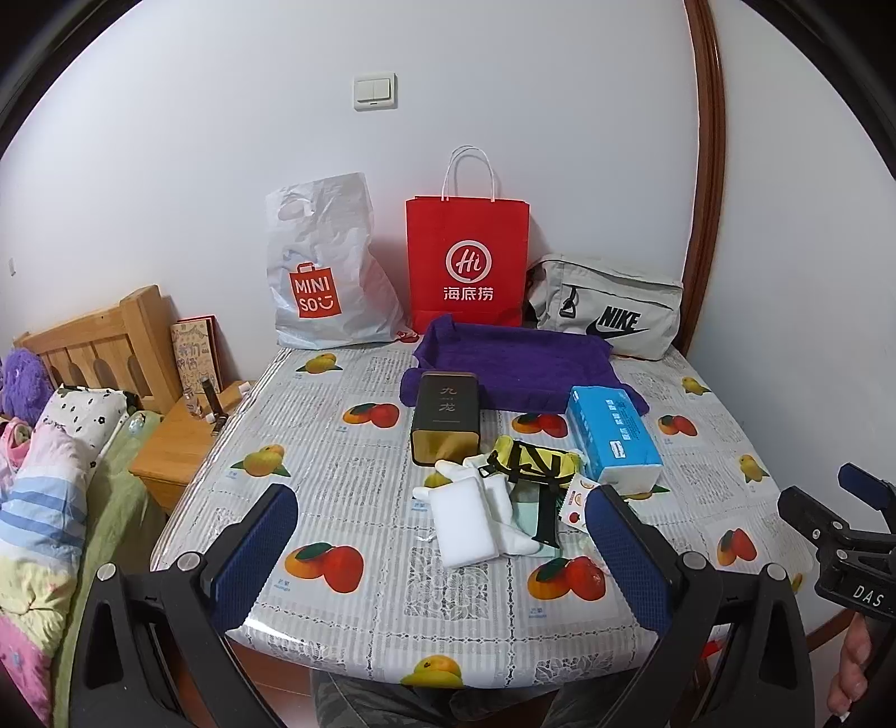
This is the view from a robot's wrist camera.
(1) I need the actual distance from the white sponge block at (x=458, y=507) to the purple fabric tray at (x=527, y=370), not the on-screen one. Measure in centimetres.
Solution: approx 34.5 cm
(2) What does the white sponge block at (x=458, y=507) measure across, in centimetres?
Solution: Just about 5.1 cm.
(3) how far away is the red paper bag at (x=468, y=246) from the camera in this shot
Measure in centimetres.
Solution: Roughly 59.6 cm from the viewpoint.
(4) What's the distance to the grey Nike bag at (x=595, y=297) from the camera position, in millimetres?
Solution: 614 mm or so.
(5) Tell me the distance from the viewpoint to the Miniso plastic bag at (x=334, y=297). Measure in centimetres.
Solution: Roughly 55.9 cm.
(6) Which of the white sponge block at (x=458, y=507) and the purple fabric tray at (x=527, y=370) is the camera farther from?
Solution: My answer is the purple fabric tray.
